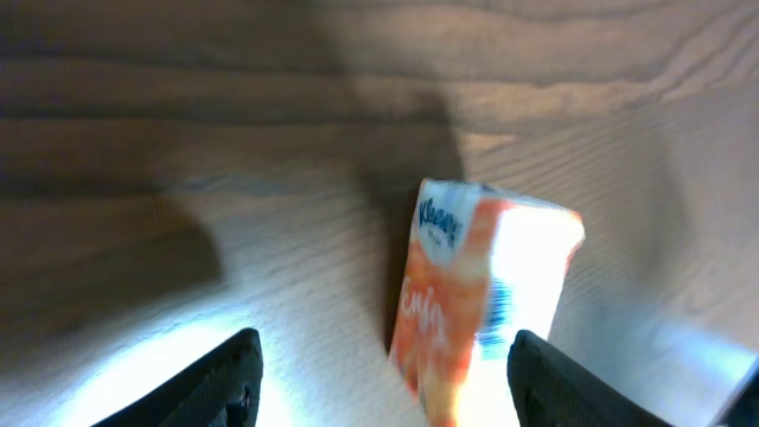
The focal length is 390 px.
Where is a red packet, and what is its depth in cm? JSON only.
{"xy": [493, 241], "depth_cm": 9.7}
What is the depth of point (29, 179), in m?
0.082
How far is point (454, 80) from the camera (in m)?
0.142
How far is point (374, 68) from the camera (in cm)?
12.2
